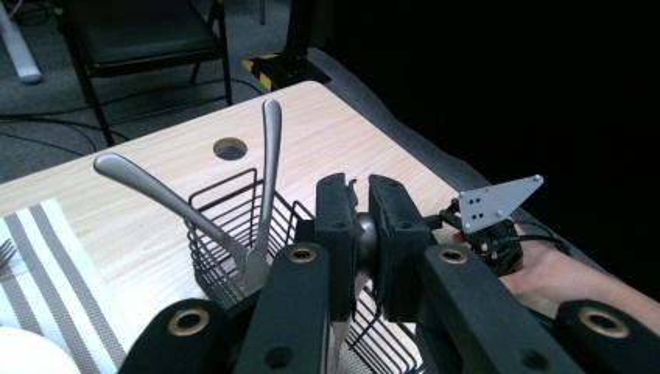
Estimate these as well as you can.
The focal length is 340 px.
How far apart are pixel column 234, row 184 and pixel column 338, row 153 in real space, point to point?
17.4 cm

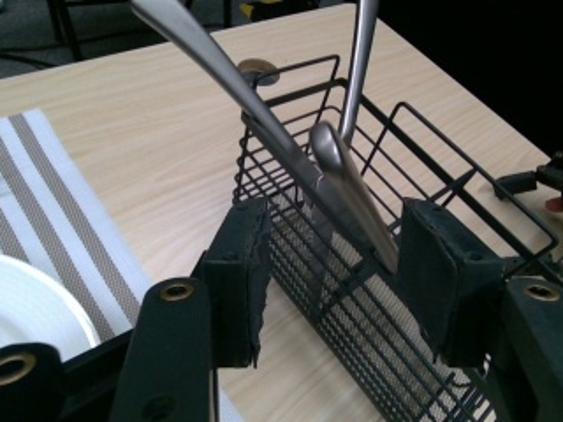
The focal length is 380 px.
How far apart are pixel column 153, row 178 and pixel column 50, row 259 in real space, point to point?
9.9 cm

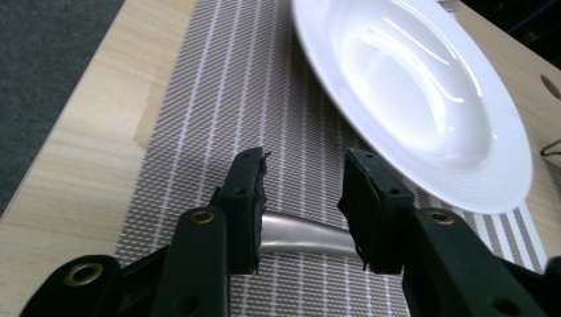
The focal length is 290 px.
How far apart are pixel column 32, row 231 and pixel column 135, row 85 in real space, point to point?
7.0 cm

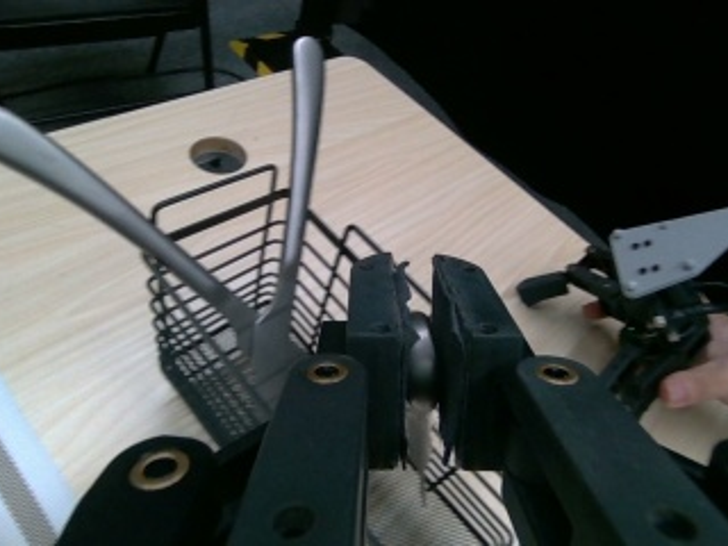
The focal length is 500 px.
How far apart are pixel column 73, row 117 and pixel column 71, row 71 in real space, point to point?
20.2 cm

